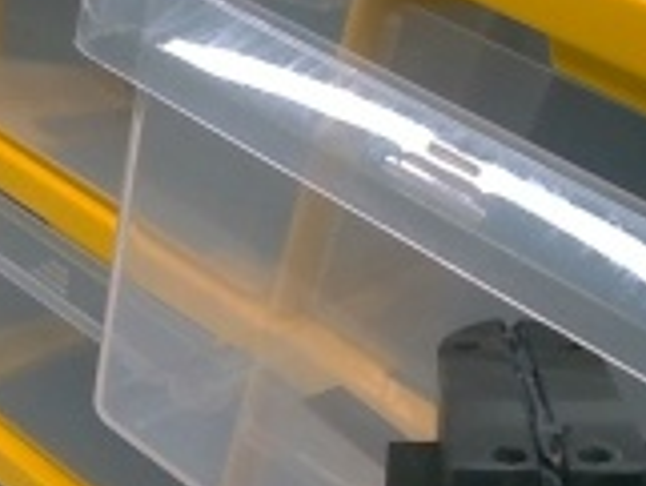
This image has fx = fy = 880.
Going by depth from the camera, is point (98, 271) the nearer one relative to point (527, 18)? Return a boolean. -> false
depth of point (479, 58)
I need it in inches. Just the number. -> 6.4
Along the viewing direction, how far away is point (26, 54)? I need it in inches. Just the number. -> 9.4
